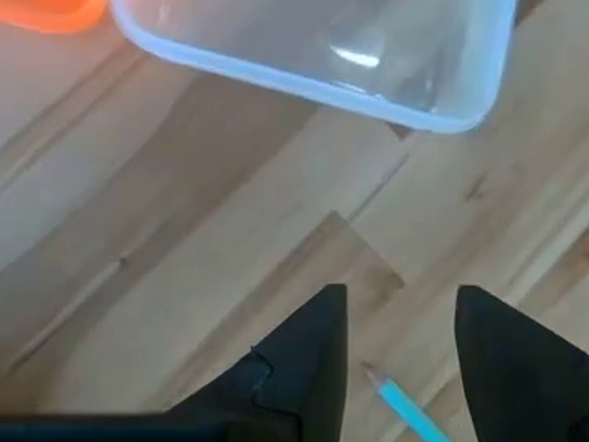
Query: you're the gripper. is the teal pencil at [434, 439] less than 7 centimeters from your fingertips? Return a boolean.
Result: false
